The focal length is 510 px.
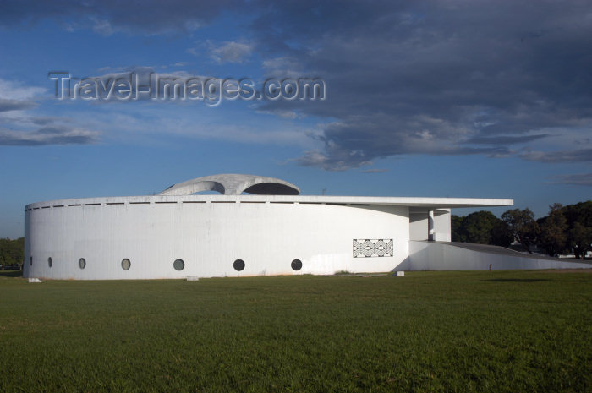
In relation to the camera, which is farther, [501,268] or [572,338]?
[501,268]

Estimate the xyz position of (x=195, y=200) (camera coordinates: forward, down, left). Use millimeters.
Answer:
(33156, 273, 6478)

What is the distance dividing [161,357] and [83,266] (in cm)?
2925

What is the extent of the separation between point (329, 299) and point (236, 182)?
74.2 feet

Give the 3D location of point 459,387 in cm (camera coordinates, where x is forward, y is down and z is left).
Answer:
(627, 233, -200)

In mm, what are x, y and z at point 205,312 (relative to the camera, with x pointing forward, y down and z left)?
(12688, 2866, 2228)

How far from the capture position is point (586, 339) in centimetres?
802

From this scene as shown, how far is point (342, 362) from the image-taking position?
7355mm

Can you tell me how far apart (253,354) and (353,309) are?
4821mm

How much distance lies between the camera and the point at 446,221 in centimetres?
4344

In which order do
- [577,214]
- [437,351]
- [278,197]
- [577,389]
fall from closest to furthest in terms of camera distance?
[577,389]
[437,351]
[278,197]
[577,214]

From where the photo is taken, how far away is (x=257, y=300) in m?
15.4

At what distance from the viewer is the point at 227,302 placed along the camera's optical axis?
15.1 metres

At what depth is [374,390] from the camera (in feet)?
20.7

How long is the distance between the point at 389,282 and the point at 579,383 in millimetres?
15605

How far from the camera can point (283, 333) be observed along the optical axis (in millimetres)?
9422

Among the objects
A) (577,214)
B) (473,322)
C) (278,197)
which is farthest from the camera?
(577,214)

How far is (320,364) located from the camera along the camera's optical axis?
7320 millimetres

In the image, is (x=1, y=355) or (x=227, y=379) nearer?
(x=227, y=379)

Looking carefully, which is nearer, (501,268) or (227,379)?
(227,379)

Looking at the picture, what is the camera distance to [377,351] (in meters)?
7.89

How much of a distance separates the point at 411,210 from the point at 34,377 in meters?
37.3

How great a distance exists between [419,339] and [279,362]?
250cm
